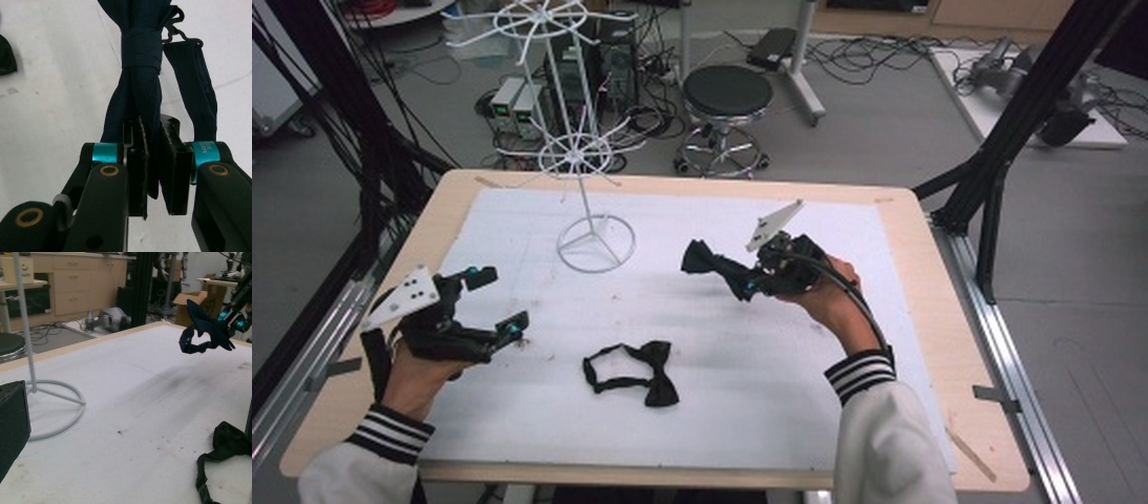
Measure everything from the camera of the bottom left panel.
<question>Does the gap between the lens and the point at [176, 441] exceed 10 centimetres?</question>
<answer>yep</answer>
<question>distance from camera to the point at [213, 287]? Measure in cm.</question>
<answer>220 centimetres</answer>
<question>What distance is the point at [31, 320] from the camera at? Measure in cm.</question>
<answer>263 centimetres</answer>
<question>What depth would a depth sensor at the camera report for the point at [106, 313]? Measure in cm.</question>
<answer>248 centimetres</answer>
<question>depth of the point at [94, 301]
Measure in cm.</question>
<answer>315 centimetres</answer>
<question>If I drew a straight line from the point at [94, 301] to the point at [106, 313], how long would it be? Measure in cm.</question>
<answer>79 centimetres</answer>
